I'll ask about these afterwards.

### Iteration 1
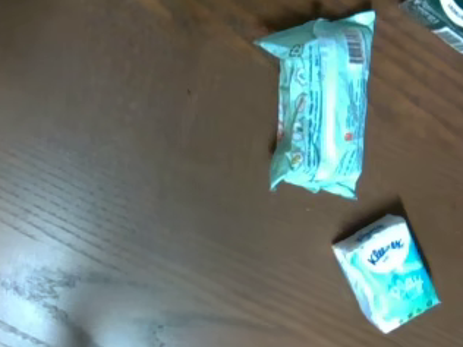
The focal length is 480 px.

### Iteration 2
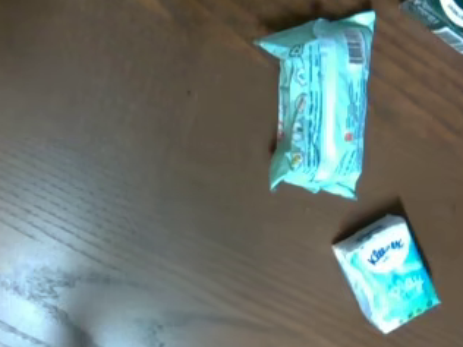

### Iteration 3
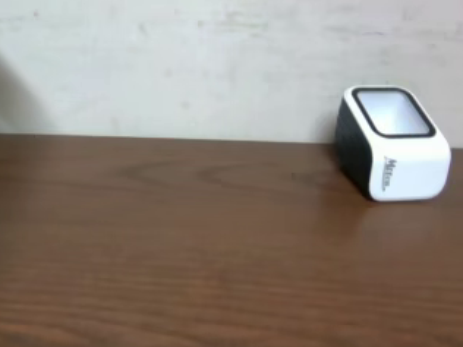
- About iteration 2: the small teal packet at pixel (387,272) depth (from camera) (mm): 341
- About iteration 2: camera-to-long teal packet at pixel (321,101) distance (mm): 307
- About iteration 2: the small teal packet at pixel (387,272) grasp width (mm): 54
